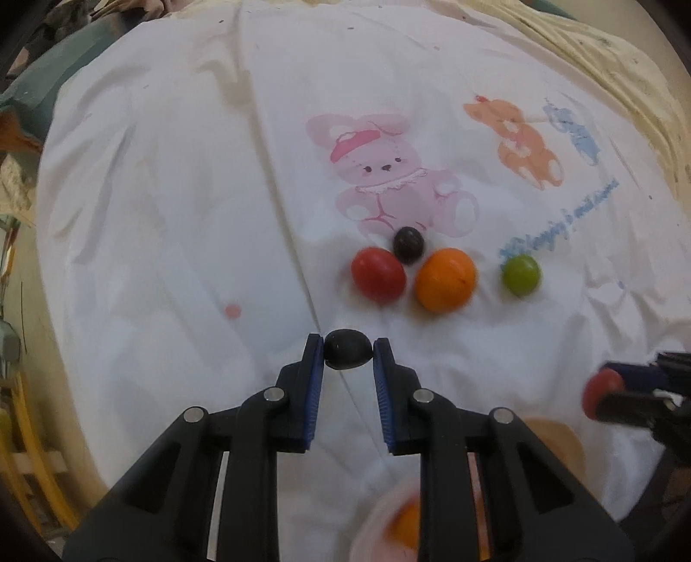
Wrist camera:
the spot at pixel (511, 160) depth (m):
0.21
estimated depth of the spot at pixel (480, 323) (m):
0.17
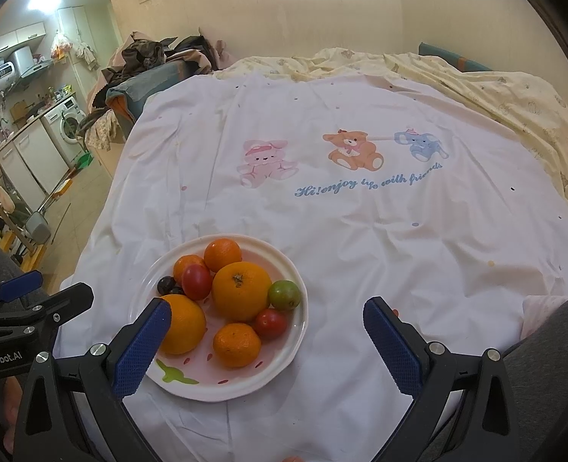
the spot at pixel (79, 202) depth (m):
1.34
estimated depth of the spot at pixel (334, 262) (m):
0.27
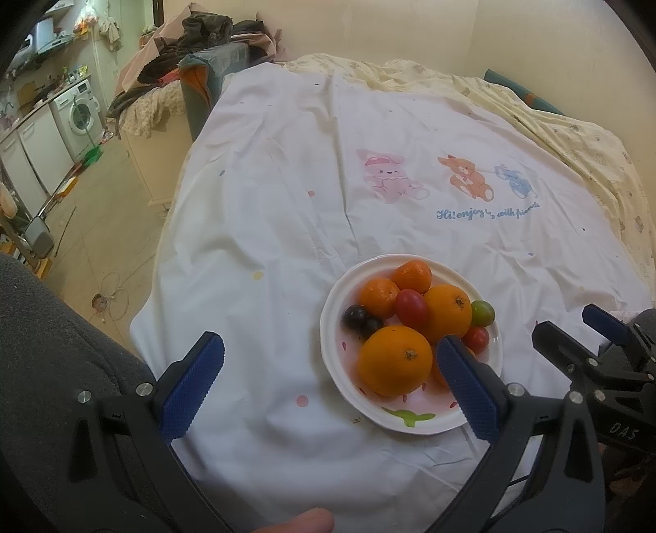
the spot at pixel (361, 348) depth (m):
0.21
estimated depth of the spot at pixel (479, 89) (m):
0.90
